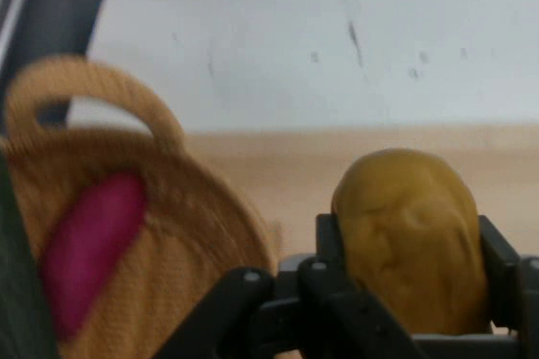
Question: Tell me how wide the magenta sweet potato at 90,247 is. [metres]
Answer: Roughly 0.044 m.

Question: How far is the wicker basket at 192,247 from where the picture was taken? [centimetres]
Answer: The camera is 38.2 cm from the wicker basket at 192,247.

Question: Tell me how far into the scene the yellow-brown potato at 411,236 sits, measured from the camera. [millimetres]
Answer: Close to 150 mm.

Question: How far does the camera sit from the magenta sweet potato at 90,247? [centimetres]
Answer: Roughly 35.5 cm from the viewpoint.

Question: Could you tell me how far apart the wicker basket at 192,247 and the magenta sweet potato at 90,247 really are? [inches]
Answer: I'd say 2.4 in.

